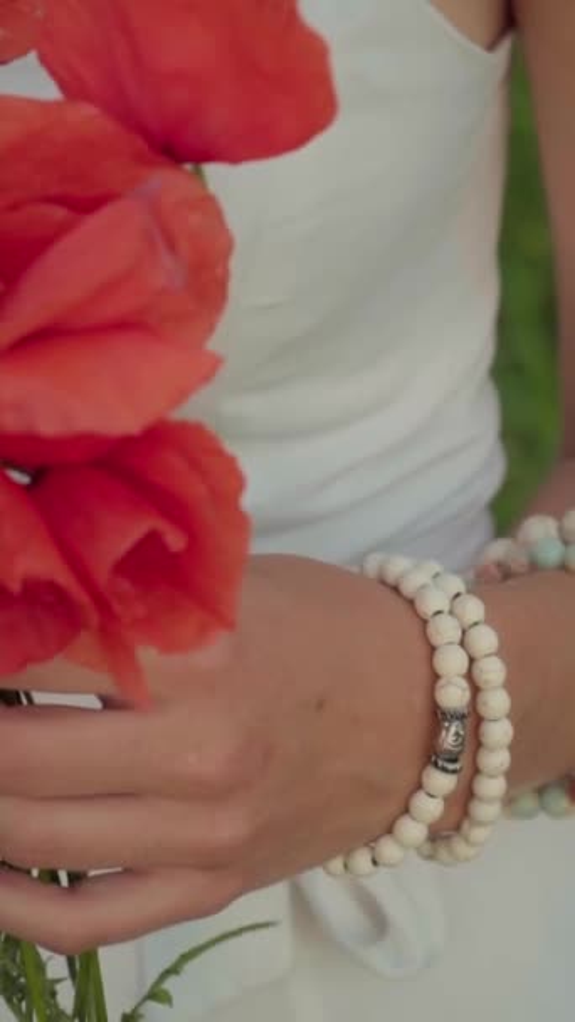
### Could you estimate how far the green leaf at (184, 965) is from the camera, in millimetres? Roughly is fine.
666

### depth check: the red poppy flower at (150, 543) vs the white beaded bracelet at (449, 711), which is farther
white beaded bracelet

